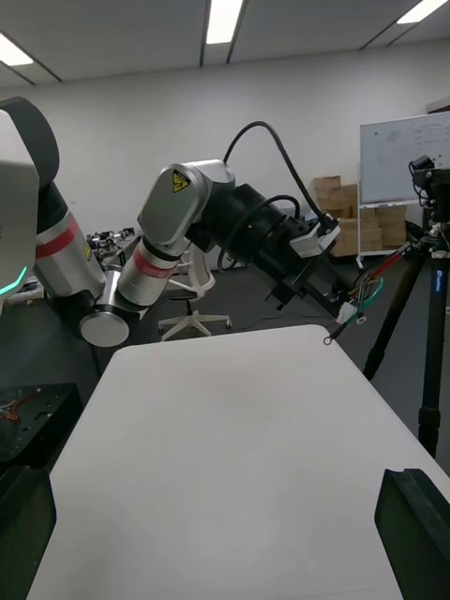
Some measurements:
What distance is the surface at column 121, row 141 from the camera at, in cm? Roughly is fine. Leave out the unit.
476
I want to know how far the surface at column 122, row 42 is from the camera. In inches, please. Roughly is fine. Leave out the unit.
152
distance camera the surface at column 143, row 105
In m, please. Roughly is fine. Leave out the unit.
4.67
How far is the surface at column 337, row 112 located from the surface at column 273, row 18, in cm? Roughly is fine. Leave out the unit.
149
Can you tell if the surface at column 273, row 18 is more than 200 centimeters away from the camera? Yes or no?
Yes
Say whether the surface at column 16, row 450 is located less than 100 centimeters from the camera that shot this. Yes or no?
No
